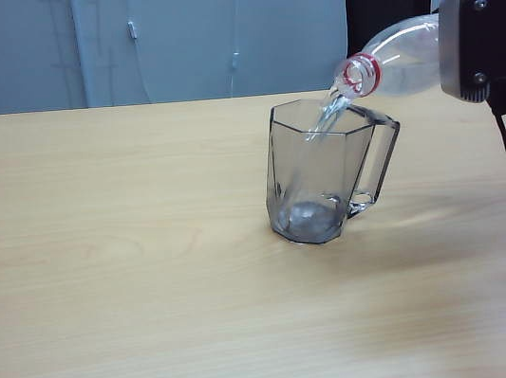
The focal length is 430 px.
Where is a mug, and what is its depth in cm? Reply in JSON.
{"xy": [326, 174], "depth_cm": 32.4}
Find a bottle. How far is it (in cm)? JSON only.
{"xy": [397, 63], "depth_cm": 31.0}
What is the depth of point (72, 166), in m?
0.50
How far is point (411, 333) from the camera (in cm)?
28.4
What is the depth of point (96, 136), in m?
0.58
